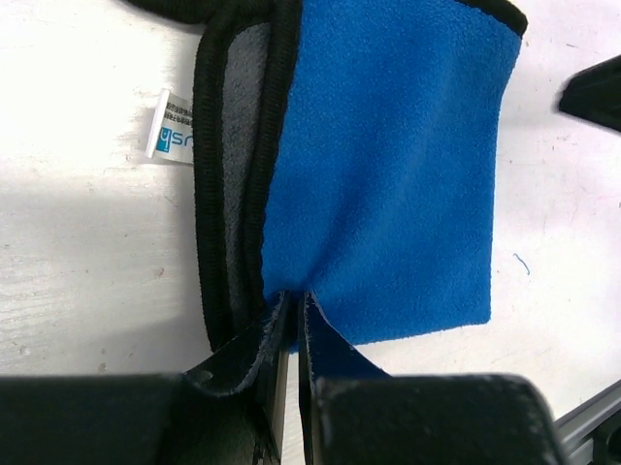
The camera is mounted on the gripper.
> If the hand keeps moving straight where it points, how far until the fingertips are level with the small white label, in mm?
28 mm
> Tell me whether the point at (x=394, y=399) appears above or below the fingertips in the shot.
Below
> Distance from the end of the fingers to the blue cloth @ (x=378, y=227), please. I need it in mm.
47 mm
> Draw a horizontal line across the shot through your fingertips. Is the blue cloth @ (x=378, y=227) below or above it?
Above
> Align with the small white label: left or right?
Left
